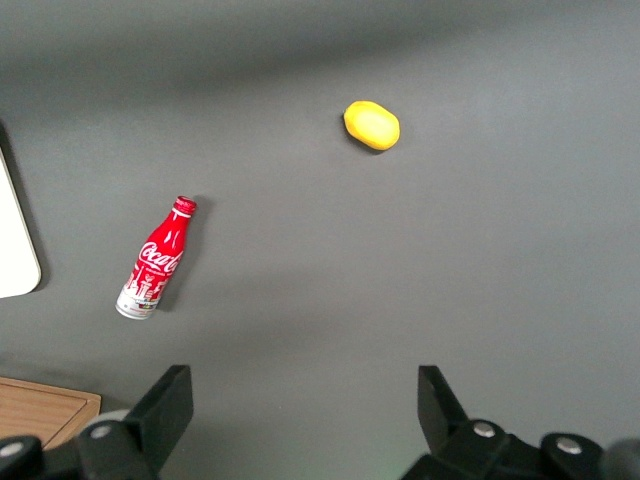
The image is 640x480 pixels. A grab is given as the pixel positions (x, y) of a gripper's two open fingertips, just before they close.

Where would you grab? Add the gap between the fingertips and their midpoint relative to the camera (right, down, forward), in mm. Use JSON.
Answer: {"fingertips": [[356, 148], [383, 102]], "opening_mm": 73, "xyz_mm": [65, -163, 544]}

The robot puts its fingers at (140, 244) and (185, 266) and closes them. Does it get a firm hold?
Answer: Yes

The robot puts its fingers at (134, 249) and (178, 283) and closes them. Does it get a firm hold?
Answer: Yes

